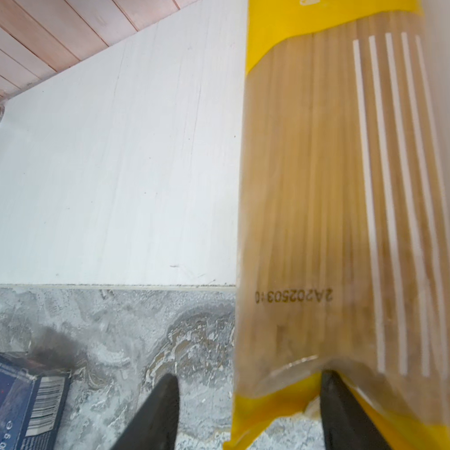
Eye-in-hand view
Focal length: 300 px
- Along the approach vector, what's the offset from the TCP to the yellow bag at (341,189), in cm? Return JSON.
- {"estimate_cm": 3.1}
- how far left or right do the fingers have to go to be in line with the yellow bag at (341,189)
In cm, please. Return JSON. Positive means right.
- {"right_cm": 3.2}
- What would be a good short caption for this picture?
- Gripper at a packet of spaghetti
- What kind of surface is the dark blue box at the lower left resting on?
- A mottled grey surface
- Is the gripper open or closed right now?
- It is open, with a clear gap between its two dark fingers.
